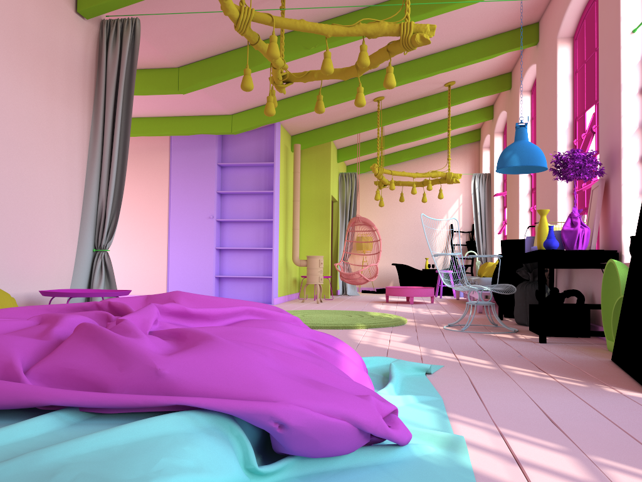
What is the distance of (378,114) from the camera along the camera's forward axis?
31.1 ft

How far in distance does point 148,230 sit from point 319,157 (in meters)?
3.76

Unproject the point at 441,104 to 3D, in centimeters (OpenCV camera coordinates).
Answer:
(216, -257, 1001)

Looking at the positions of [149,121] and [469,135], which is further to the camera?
[469,135]

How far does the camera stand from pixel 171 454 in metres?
1.29

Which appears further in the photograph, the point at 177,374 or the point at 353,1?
the point at 353,1

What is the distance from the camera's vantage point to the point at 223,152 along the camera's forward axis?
31.3ft

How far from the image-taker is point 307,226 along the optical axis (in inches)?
444

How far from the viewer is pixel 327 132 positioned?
405 inches

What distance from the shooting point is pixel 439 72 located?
26.6 feet

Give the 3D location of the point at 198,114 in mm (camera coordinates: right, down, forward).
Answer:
(-1869, -2024, 8478)

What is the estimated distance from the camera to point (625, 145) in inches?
190

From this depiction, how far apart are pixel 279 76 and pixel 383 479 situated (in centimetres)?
418

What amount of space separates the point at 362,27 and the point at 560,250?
8.31 ft

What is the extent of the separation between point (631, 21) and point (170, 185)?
23.1 feet

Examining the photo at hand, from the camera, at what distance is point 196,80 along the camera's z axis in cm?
643

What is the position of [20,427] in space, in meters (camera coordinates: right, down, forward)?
(-0.73, 0.44, 1.35)

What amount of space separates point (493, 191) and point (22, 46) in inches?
384

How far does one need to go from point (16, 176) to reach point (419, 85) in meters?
6.99

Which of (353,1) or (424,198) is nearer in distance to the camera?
(353,1)

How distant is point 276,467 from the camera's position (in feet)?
5.37

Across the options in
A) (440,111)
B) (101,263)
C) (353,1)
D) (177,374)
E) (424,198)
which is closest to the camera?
(177,374)

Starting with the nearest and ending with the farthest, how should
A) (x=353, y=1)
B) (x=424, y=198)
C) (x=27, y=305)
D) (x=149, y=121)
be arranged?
(x=27, y=305) < (x=353, y=1) < (x=149, y=121) < (x=424, y=198)
